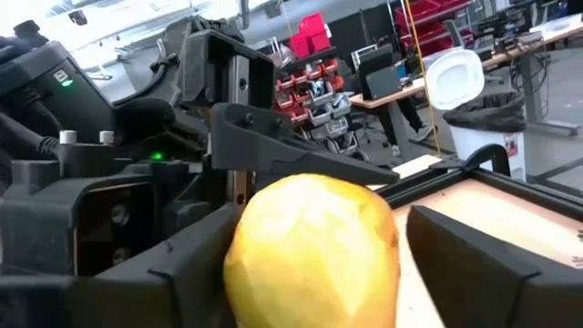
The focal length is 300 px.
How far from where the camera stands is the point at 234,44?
5.84 inches

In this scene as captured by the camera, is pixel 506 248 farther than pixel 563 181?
No

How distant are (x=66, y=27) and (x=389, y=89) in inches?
178.35

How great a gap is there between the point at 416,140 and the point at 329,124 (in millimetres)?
894

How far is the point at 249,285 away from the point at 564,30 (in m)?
2.928

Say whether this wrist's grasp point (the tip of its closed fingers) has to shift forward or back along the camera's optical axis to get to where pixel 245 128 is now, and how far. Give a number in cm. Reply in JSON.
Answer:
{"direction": "forward", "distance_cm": 2.8}

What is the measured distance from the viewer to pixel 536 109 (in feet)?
7.977

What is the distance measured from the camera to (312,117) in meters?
2.079

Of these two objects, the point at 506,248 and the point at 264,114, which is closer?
the point at 506,248

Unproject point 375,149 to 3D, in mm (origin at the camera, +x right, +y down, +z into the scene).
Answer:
(727, -145, 2594)

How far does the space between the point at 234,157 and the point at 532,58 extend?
294.6 cm

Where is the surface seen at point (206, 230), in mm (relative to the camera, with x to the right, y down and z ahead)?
(-24, 18, 82)

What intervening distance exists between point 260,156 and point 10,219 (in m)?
0.090

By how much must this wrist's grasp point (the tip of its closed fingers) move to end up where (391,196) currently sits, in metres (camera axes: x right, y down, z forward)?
(0.186, 0.041, 0.480)

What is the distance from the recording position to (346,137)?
7.237 ft

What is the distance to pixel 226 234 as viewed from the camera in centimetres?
8.9

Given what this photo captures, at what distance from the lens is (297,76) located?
79.94 inches

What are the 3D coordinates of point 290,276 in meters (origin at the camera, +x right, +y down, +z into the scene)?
(-0.001, 0.026, 0.071)

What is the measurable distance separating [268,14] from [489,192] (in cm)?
458.6

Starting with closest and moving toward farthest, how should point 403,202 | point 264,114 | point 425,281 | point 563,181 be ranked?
point 425,281 → point 264,114 → point 403,202 → point 563,181

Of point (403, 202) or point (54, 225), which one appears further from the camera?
point (403, 202)

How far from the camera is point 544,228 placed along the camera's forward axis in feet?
1.321

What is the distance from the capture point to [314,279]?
0.228 ft

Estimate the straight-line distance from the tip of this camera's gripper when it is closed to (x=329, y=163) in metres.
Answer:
0.022

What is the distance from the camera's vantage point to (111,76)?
14.285 ft

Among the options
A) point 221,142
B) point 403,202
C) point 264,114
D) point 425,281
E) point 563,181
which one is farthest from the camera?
point 563,181

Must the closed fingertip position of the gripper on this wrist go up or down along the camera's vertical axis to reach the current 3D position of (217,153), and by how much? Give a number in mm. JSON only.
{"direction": "up", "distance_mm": 24}
